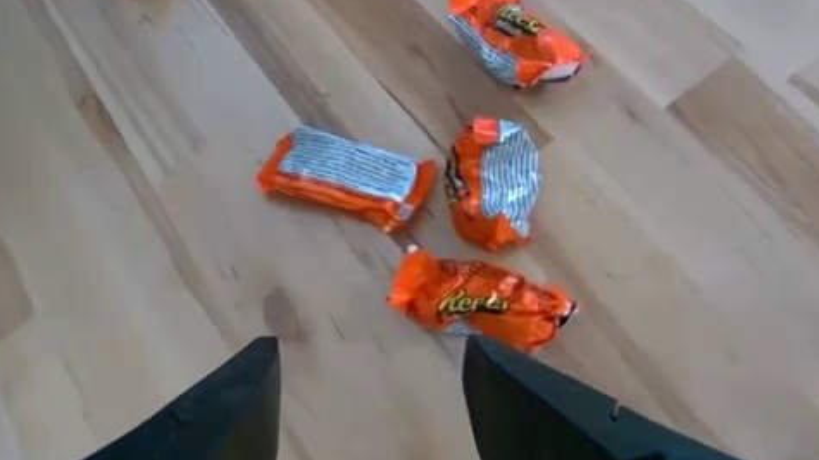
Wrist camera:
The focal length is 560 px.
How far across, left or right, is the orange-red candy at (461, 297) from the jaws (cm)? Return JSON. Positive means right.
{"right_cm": 4.4}
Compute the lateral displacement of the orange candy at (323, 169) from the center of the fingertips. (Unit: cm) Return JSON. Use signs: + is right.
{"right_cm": -1.4}
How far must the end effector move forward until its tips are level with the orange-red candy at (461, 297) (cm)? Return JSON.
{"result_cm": 11.8}
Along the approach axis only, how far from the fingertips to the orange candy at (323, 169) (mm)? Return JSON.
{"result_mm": 176}
